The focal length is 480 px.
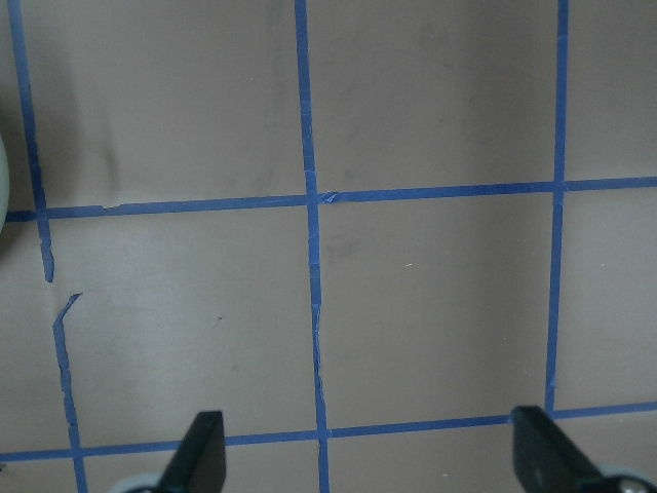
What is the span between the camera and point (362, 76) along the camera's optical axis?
1.400 feet

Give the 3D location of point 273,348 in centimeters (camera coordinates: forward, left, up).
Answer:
(46.6, 5.5, -9.8)

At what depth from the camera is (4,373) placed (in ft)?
1.484

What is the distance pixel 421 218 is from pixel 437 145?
69mm

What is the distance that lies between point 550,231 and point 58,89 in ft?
1.543

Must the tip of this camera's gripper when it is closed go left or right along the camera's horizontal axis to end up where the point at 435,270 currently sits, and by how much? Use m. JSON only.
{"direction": "right", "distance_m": 0.091}

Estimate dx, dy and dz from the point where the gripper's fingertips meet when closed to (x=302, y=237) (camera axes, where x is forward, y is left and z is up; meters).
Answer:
(0.289, 0.038, 0.067)

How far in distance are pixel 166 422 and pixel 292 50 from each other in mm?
373

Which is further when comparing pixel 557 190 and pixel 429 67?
pixel 557 190

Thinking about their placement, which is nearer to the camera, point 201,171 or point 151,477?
point 201,171

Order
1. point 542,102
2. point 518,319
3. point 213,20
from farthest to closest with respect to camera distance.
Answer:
1. point 518,319
2. point 542,102
3. point 213,20

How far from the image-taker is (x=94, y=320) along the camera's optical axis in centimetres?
45.0

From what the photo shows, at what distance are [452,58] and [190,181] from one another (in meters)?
0.261

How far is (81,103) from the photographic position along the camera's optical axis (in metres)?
0.416

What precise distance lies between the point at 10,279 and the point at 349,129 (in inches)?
13.43

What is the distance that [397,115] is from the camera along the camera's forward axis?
435 mm

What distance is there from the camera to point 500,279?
1.539 feet

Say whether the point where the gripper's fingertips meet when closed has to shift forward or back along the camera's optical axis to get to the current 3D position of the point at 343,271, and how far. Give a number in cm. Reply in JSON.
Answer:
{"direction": "forward", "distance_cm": 29.7}

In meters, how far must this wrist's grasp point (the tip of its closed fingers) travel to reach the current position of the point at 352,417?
0.343

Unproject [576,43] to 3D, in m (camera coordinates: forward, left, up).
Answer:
(0.434, -0.225, 0.187)

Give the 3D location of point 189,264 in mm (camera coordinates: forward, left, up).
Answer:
(447, 132, -15)

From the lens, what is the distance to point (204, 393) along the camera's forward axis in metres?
0.469

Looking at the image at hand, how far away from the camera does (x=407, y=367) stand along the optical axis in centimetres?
47.9

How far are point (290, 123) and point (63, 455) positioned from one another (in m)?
0.393

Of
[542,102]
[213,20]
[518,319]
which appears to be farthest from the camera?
[518,319]

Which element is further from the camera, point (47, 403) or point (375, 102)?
point (47, 403)

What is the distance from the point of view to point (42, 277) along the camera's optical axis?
17.31 inches
